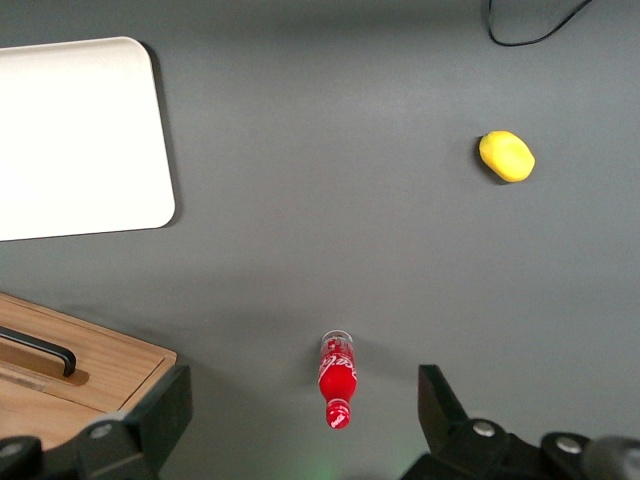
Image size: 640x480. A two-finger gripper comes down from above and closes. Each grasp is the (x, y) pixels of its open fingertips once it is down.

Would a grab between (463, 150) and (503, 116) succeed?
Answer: No

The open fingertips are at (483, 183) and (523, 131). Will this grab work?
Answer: Yes

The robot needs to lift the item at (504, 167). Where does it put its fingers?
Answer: [[484, 174], [521, 138]]

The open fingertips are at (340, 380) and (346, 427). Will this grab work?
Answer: Yes

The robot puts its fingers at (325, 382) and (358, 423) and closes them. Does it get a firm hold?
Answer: Yes

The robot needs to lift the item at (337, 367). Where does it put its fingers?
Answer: [[321, 408], [353, 404]]

